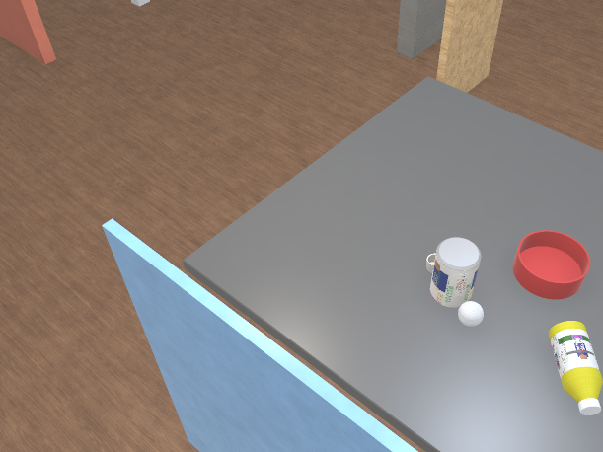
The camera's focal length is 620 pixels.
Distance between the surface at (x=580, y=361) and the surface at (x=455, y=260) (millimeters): 246 mm
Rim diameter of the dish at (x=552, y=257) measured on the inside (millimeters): 120 mm
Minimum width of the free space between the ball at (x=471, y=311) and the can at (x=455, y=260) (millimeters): 9 mm
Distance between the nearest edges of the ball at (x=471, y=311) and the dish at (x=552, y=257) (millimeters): 110 mm
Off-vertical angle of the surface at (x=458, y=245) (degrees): 90°
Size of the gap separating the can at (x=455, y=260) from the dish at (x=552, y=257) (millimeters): 90 mm
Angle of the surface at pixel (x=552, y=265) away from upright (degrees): 90°
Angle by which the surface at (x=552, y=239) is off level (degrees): 90°
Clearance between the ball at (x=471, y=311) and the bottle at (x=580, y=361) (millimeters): 107 mm
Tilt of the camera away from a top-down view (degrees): 44°
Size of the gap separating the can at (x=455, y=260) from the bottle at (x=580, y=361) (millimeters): 142 mm
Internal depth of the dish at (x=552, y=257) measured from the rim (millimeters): 40 mm
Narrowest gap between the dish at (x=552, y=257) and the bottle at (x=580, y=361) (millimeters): 87 mm
